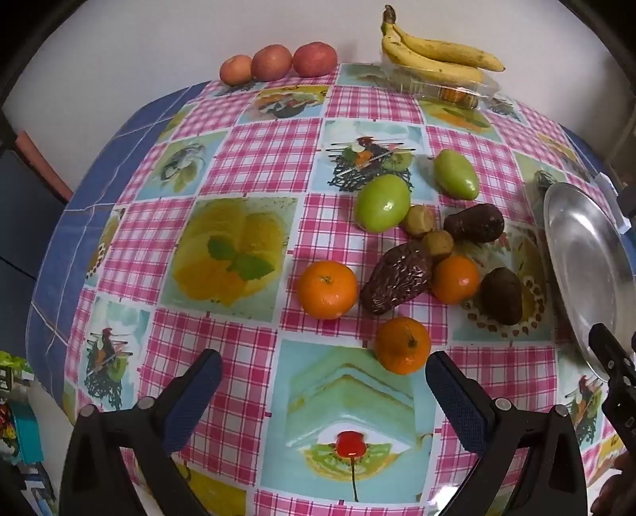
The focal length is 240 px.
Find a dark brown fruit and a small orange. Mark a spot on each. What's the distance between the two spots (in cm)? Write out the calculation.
Dark brown fruit: at (480, 222), depth ≈ 16.4 cm
Small orange: at (328, 287), depth ≈ 14.8 cm
Offset across the image ≈ 13.4 cm
Depth offset = 16.4 − 14.8 = 1.6 cm
Straight-line distance = √(offset across the image² + depth offset²) = √(13.4² + 1.6²) = 13.5 cm
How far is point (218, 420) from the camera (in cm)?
14.7
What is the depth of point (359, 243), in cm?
19.3
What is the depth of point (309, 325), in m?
0.172
